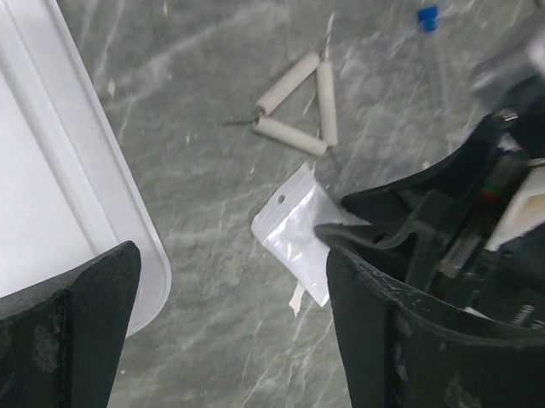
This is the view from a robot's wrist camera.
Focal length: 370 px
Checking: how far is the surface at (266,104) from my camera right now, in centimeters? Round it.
22 cm
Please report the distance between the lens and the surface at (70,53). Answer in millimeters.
166 mm
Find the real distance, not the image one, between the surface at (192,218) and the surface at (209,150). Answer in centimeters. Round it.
4 cm
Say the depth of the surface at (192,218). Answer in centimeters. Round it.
22 cm
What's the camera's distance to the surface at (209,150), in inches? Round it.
9 in
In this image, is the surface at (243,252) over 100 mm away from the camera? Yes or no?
Yes
